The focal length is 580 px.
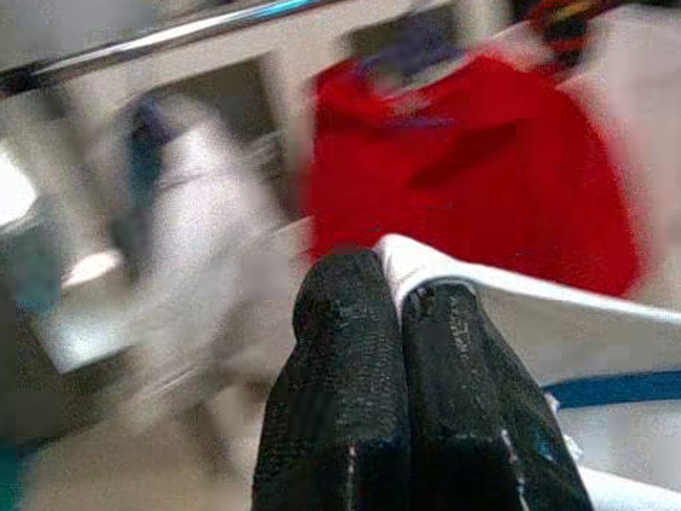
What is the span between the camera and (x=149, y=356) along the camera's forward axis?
1.610ft

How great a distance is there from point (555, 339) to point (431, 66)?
1.901 ft

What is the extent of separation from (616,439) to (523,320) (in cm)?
3.5

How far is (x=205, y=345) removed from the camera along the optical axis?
50.4cm

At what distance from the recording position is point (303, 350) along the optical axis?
0.070m

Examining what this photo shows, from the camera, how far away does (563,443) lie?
64 mm

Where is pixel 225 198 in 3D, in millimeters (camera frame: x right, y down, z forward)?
(-94, -47, 470)

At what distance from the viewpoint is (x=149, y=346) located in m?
0.486

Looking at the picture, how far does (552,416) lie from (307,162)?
0.711 m

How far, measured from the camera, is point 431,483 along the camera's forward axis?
0.202ft

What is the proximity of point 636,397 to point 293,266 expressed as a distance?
1.285ft

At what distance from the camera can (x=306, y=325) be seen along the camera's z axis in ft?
0.246

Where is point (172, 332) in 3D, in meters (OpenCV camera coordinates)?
(-0.140, 0.065, 0.483)

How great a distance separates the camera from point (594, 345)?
0.109 meters

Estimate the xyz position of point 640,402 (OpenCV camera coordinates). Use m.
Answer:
(0.061, 0.030, 0.117)

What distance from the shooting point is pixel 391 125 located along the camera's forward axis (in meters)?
0.655

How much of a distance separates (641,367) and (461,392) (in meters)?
0.067
